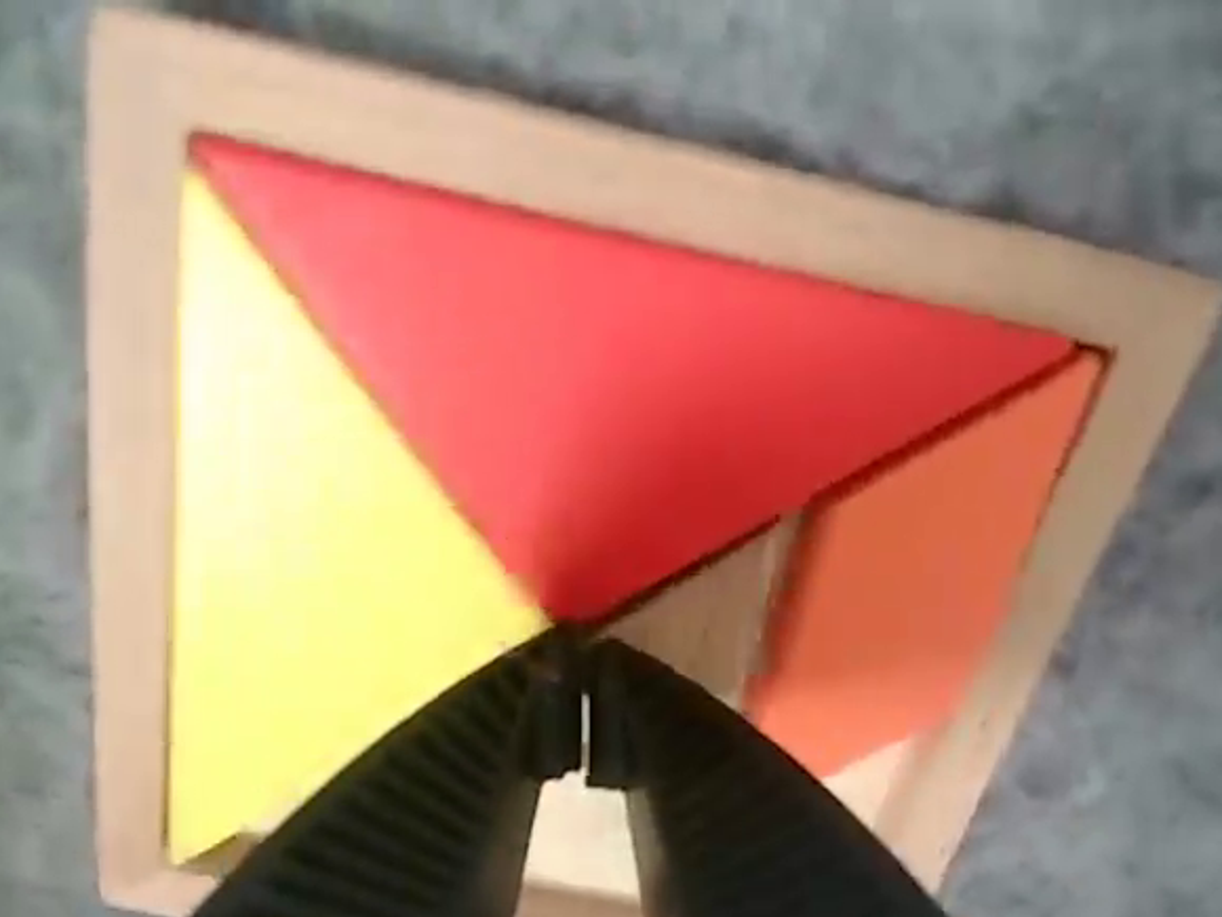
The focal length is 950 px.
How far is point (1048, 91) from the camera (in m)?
0.107
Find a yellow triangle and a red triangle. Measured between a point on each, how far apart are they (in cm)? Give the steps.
Yellow triangle: at (338, 595), depth ≈ 13.5 cm
Red triangle: at (620, 399), depth ≈ 12.0 cm
Offset across the image ≈ 4.8 cm
Depth offset = 13.5 - 12.0 = 1.5 cm
Total distance = sqrt(offset across the image^2 + depth offset^2) = sqrt(4.8^2 + 1.5^2) = 5.0 cm
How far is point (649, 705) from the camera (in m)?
0.112
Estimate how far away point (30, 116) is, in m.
0.122
